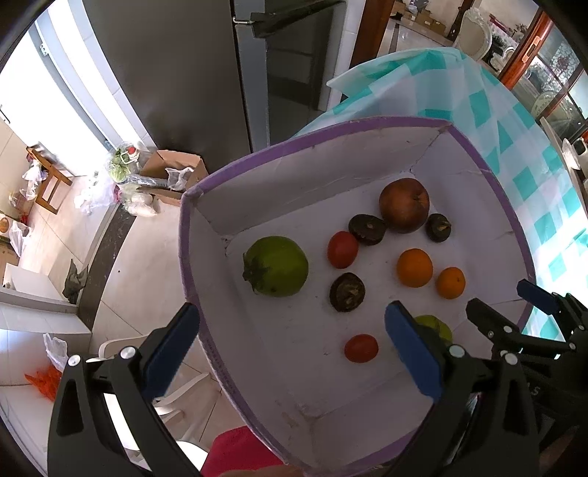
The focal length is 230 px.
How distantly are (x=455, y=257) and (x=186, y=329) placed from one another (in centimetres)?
33.0

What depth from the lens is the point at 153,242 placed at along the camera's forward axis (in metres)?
0.961

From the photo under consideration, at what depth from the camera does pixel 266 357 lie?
8.57 inches

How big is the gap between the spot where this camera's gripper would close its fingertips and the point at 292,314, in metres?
0.115

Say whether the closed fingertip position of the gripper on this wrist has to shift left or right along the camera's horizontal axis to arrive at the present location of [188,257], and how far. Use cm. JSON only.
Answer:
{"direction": "left", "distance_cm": 7.1}

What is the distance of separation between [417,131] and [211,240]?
0.815 ft

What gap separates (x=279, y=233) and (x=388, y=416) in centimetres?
23.1

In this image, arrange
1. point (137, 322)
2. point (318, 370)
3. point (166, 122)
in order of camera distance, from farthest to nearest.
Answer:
point (137, 322)
point (166, 122)
point (318, 370)

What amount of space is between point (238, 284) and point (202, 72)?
53.5 cm

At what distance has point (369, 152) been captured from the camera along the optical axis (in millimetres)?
224

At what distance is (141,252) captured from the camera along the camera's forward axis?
943 millimetres

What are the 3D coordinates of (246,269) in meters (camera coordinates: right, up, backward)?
(-0.043, -0.026, -0.208)

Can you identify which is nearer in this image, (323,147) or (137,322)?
(323,147)

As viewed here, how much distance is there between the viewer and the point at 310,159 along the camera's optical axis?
19.6 cm

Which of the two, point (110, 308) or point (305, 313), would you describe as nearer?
point (305, 313)

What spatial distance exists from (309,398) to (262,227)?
0.206 meters

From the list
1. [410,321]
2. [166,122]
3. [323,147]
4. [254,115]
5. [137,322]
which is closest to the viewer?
[410,321]

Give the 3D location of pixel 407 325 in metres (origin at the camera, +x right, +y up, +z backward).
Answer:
(0.048, -0.035, -0.082)

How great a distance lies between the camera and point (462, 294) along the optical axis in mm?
249

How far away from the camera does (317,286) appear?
24.8 cm

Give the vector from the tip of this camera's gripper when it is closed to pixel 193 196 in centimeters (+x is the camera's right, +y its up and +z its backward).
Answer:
(-7.3, 6.8, -2.2)

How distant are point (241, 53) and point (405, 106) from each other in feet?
1.187

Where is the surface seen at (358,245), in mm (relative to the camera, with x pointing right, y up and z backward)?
(72, -4, -243)

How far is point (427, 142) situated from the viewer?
23.0 cm

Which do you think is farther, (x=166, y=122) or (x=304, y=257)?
(x=166, y=122)

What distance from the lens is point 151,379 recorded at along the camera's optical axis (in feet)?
0.185

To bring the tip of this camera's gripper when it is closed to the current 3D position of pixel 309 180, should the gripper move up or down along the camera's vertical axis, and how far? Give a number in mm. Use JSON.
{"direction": "up", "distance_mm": 99}
